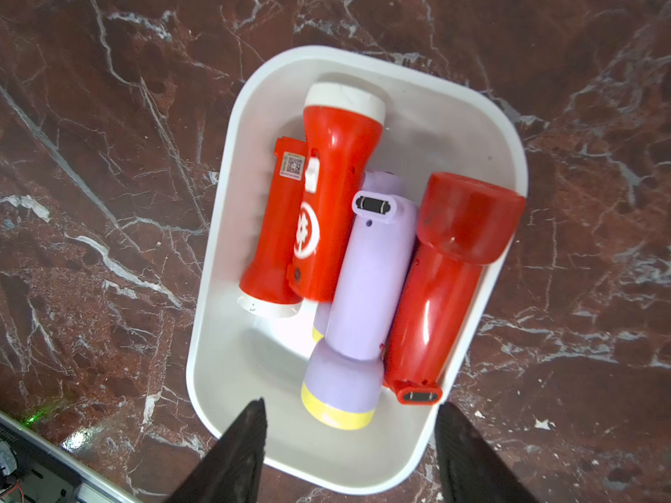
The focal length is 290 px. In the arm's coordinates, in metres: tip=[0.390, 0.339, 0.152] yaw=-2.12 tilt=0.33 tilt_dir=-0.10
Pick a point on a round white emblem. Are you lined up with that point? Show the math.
Round white emblem: at (302, 236)
Where the gripper would land: (367, 329)
Gap right in the picture ≈ -0.042 m
Gap up in the picture ≈ 0.044 m
Picture right, in the arm's axes = (cos(yaw), sin(yaw)) = (cos(-2.12), sin(-2.12)) = (-0.522, -0.853)
Picture up, in the arm's axes = (-sin(yaw), cos(yaw)) = (0.853, -0.522)
Move = gap right × picture right + gap up × picture up = -0.042 × (-0.522, -0.853) + 0.044 × (0.853, -0.522) = (0.059, 0.013) m
New position = tip + move = (0.390, 0.339) + (0.059, 0.013) = (0.449, 0.352) m
Length of the move = √(0.059² + 0.013²) = 0.060 m
Lined up (within 0.02 m)? 0.060 ≥ 0.02, so no
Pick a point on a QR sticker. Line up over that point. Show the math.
QR sticker: at (293, 166)
Where the gripper would land: (367, 329)
Gap right in the picture ≈ -0.054 m
Gap up in the picture ≈ 0.085 m
Picture right, in the arm's axes = (cos(yaw), sin(yaw)) = (cos(-2.12), sin(-2.12)) = (-0.522, -0.853)
Picture up, in the arm's axes = (-sin(yaw), cos(yaw)) = (0.853, -0.522)
Move = gap right × picture right + gap up × picture up = -0.054 × (-0.522, -0.853) + 0.085 × (0.853, -0.522) = (0.101, 0.002) m
New position = tip + move = (0.390, 0.339) + (0.101, 0.002) = (0.491, 0.341) m
Length of the move = √(0.101² + 0.002²) = 0.101 m
Lined up before the move (within 0.02 m)? 0.101 ≥ 0.02, so no
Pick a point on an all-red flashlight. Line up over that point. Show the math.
All-red flashlight: at (439, 298)
Where the gripper would land: (367, 329)
Gap right in the picture ≈ 0.037 m
Gap up in the picture ≈ 0.018 m
Picture right, in the arm's axes = (cos(yaw), sin(yaw)) = (cos(-2.12), sin(-2.12)) = (-0.522, -0.853)
Picture up, in the arm's axes = (-sin(yaw), cos(yaw)) = (0.853, -0.522)
Move = gap right × picture right + gap up × picture up = 0.037 × (-0.522, -0.853) + 0.018 × (0.853, -0.522) = (-0.004, -0.041) m
New position = tip + move = (0.390, 0.339) + (-0.004, -0.041) = (0.386, 0.298) m
Length of the move = √((-0.004)² + (-0.041)²) = 0.041 m
Lined up before the move (within 0.02 m)? 0.041 ≥ 0.02, so no
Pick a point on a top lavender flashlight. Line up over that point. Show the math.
Top lavender flashlight: at (371, 277)
Where the gripper would land: (367, 329)
Gap right in the picture ≈ 0.001 m
Gap up in the picture ≈ 0.027 m
Picture right, in the arm's axes = (cos(yaw), sin(yaw)) = (cos(-2.12), sin(-2.12)) = (-0.522, -0.853)
Picture up, in the arm's axes = (-sin(yaw), cos(yaw)) = (0.853, -0.522)
Move = gap right × picture right + gap up × picture up = 0.001 × (-0.522, -0.853) + 0.027 × (0.853, -0.522) = (0.023, -0.015) m
New position = tip + move = (0.390, 0.339) + (0.023, -0.015) = (0.413, 0.324) m
Length of the move = √(0.023² + (-0.015)²) = 0.027 m
Lined up before the move (within 0.02 m)? 0.027 ≥ 0.02, so no
